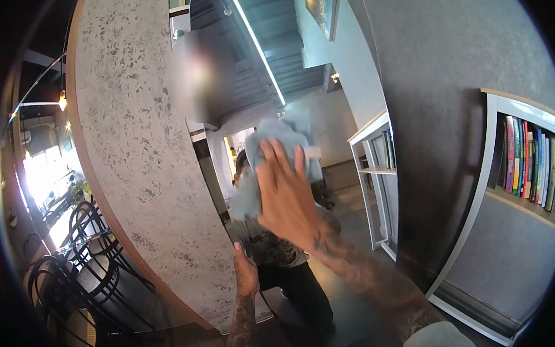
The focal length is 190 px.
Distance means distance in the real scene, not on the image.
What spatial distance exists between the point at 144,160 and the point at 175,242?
26.2 cm

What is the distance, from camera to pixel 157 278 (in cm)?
47.6

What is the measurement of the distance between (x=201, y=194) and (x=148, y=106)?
0.914ft

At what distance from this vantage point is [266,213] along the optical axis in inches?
11.43

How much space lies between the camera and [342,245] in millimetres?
268

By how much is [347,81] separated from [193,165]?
1.50 metres

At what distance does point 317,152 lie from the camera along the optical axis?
1.111ft

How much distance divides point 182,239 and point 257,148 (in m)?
0.39

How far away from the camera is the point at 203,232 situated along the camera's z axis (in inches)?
20.39

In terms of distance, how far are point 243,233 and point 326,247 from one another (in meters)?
0.57

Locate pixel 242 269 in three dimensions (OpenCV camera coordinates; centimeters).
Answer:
(-7.7, 20.9, 36.3)

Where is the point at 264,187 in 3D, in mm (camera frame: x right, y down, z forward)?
(-21, 22, 293)

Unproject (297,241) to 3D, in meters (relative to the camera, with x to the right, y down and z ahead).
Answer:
(0.031, 0.107, 0.282)

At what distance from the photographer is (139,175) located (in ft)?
1.29

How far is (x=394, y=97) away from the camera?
62.8cm

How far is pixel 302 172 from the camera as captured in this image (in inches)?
12.91

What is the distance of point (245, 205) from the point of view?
287 millimetres
